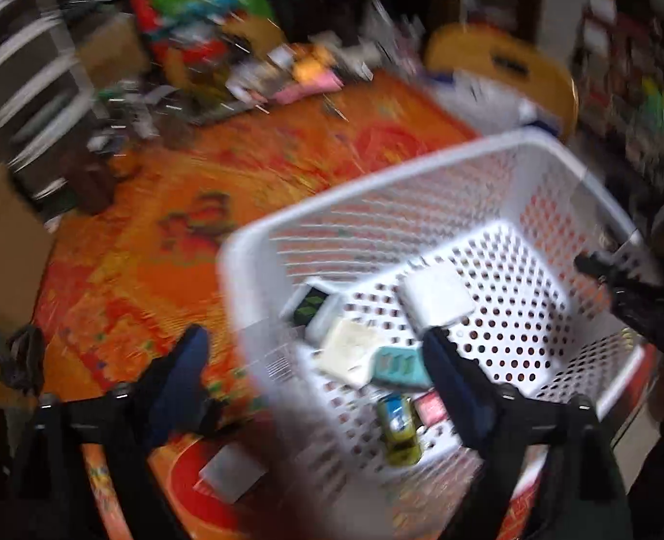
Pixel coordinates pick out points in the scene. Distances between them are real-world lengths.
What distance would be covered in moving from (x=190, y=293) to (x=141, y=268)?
0.099m

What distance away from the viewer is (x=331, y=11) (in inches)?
29.36

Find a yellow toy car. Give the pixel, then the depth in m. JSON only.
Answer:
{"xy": [398, 431], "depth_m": 0.203}

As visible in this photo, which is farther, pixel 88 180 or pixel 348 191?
pixel 88 180

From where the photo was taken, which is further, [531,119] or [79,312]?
[531,119]

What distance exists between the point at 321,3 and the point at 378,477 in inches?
50.03

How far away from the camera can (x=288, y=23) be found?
831 mm

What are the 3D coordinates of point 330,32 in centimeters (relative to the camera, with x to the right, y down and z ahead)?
(0.8, -79.4, 77.8)

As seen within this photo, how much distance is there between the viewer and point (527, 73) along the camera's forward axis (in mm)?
473

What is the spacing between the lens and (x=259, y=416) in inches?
9.86

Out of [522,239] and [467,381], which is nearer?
[467,381]

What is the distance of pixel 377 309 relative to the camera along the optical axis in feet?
0.916

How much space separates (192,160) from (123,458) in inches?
20.09

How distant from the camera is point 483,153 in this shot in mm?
221

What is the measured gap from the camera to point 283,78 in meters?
0.495

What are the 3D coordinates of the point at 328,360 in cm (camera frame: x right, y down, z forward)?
(-0.3, 7.4, 23.9)

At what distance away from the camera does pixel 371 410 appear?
0.234m

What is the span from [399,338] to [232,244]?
0.545 ft
